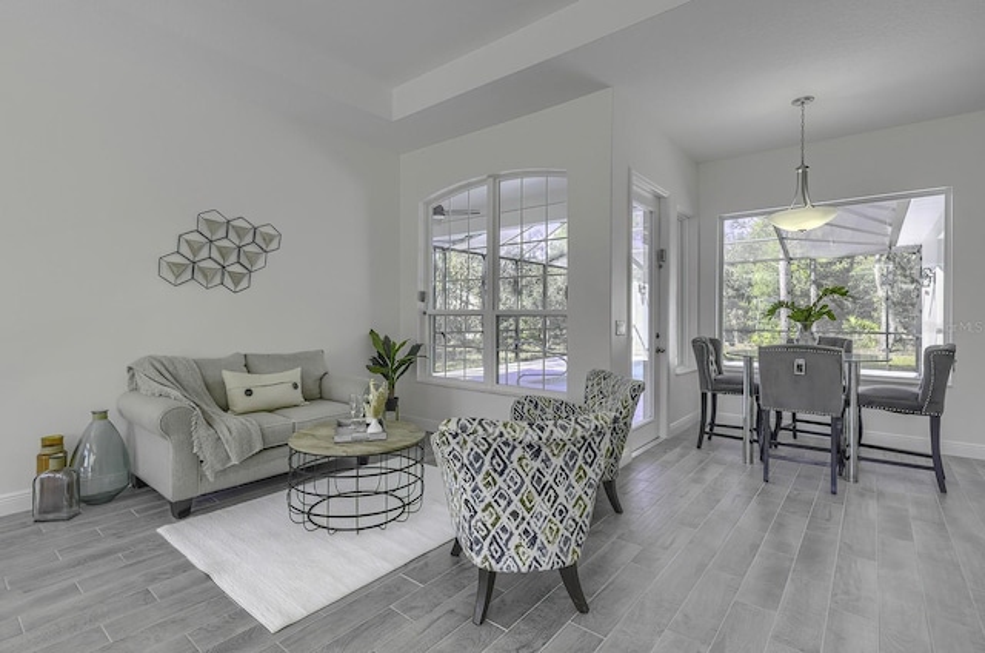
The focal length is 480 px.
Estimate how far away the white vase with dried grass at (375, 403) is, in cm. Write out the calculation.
Edges: (375, 380), (369, 433)
Actual size: about 31.9 cm
Size in the image = sqrt((375 - 369)^2 + (433 - 380)^2) = 53 px
Depth = focal length * actual size / size in the image = 480 * 31.9 / 53 = 288.9 cm
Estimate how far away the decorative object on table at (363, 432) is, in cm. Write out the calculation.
Edges: (333, 433), (386, 431)
Actual size: about 30.7 cm
Size in the image = sqrt((386 - 333)^2 + (433 - 431)^2) = 53 px
Depth = focal length * actual size / size in the image = 480 * 30.7 / 53 = 278.0 cm
